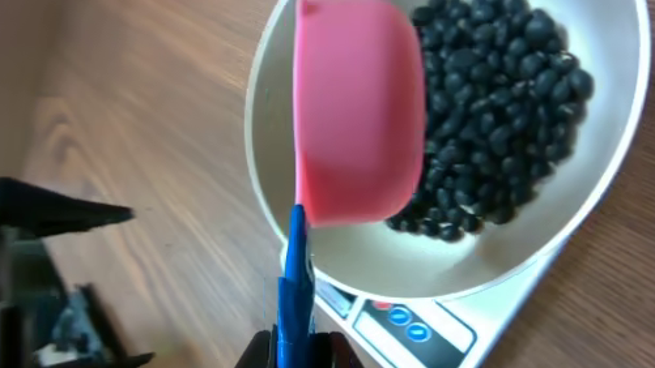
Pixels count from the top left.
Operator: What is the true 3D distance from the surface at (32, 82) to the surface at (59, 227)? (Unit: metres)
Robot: They're about 0.621 metres apart.
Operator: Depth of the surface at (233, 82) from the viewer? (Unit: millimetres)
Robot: That's 396 millimetres.
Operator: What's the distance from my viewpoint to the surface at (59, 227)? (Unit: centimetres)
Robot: Its depth is about 27.5 centimetres.
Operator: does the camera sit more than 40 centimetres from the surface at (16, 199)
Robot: No
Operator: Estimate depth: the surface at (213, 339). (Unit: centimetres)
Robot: Depth: 39.4 centimetres.
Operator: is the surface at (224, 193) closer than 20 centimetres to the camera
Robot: No
